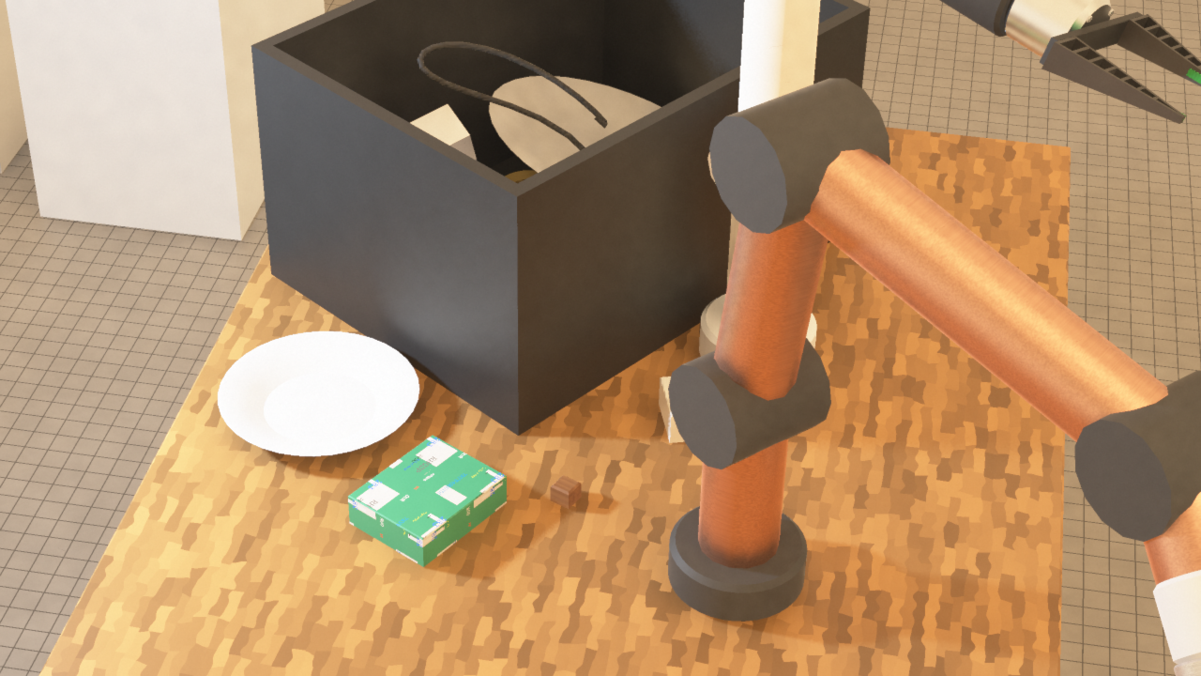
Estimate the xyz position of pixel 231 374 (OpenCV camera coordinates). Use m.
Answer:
(-0.288, 0.028, 1.727)

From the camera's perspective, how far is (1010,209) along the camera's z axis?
1966mm

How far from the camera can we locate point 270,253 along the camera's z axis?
185.3 cm

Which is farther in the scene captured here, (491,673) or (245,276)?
(245,276)

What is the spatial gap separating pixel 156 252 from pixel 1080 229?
1.33 m

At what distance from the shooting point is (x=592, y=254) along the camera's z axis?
1.67 metres

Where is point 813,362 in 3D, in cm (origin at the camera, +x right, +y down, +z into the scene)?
(14.1, 1.6, 146.4)

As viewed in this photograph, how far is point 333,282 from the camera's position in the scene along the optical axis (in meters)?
1.80

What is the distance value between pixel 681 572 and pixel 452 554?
0.17 m

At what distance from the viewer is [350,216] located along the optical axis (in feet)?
5.71

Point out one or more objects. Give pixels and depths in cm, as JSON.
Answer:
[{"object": "plate", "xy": [318, 393], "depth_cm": 173.3}, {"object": "block", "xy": [566, 491], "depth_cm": 162.7}]

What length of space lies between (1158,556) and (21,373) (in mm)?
1967

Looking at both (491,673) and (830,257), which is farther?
(830,257)

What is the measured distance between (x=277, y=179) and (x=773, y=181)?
2.019ft

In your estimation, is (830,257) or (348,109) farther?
(830,257)

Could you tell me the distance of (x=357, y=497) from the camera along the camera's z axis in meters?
1.60

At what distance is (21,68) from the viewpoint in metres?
3.03

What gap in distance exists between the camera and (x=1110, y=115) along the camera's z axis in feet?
11.36
